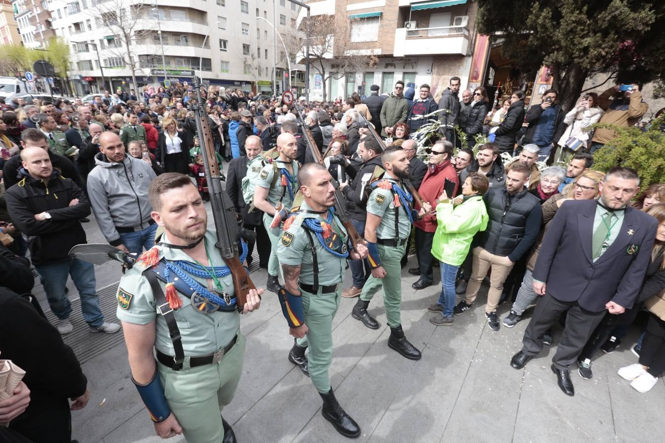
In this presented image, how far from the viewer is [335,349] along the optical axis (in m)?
3.50

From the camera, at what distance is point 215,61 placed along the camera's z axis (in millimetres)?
40656

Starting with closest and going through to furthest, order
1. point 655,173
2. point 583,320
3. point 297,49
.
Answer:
point 583,320
point 655,173
point 297,49

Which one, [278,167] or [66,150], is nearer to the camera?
[278,167]

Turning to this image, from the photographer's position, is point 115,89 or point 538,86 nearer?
point 538,86

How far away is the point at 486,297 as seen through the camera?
15.1ft

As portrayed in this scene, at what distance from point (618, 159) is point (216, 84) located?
44746 mm

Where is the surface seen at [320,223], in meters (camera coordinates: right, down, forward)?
(-0.09, 0.01, 2.39)

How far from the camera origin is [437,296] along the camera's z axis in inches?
180

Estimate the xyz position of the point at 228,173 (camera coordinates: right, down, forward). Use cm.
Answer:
(-162, -75, 483)

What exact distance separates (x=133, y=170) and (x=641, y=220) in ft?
16.6

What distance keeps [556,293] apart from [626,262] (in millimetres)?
619

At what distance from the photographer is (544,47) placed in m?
7.26

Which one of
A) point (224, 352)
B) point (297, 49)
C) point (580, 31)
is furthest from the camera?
point (297, 49)

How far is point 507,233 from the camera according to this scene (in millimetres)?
3666

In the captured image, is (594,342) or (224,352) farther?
(594,342)

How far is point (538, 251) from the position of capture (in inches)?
147

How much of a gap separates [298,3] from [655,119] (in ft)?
42.6

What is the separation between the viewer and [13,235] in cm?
421

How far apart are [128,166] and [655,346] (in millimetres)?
5900

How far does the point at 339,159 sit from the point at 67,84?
64.0 m

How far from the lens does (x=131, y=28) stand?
2347 centimetres

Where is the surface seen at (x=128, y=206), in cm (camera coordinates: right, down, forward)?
(-229, -17, 347)
